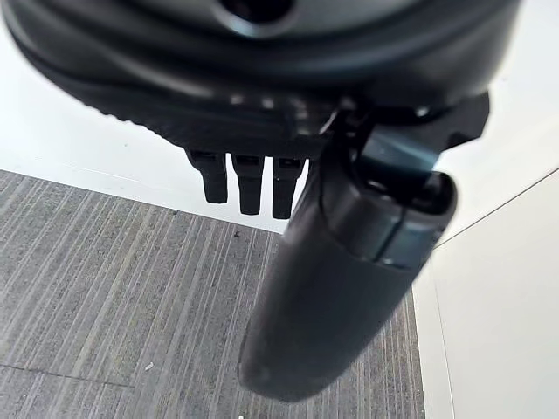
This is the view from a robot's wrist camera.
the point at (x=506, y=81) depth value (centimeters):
36
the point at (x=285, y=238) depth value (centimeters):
7
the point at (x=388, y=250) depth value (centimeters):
6
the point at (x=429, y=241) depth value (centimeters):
5
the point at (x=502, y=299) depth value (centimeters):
51
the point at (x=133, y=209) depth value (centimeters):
72
